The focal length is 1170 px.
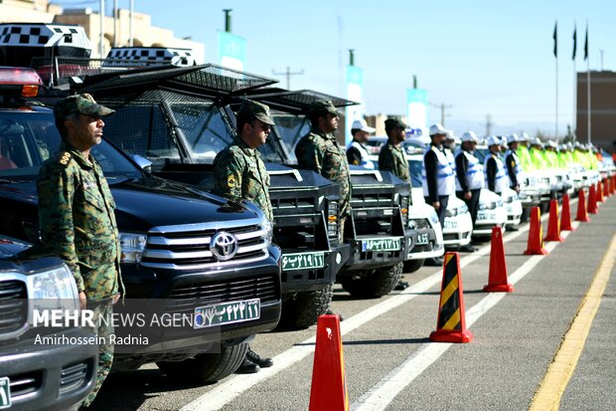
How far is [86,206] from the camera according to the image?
20.1 feet

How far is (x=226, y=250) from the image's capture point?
7.16 meters

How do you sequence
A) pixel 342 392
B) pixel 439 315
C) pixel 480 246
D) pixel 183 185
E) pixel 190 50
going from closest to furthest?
pixel 342 392 < pixel 183 185 < pixel 439 315 < pixel 190 50 < pixel 480 246

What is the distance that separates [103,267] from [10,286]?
3.51 ft

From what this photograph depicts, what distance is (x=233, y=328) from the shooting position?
7.21 metres

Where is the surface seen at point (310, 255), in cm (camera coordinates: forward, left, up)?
(1006, -2, -43)

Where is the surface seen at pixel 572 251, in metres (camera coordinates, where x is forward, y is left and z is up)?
(19.78, -4.48, -0.77)

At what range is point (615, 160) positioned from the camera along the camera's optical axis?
237 feet

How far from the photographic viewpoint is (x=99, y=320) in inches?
238

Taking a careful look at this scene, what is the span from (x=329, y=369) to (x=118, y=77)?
14.9 feet

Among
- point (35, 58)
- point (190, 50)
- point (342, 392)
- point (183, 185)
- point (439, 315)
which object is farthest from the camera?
point (190, 50)

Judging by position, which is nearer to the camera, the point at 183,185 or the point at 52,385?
the point at 52,385

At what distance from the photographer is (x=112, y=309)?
6430mm

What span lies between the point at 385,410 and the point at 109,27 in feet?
154

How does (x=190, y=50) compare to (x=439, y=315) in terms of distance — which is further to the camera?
(x=190, y=50)

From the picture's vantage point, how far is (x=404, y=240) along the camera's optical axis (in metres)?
12.4

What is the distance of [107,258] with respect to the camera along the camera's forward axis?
617cm

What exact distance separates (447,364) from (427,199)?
8754 mm

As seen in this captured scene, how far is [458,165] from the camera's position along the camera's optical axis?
65.6 feet

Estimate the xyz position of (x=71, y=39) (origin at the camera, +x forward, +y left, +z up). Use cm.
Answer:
(1494, 303, 212)

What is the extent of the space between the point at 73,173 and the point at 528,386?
3716 millimetres

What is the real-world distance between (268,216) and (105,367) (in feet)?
10.4

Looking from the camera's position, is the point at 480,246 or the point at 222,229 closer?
the point at 222,229
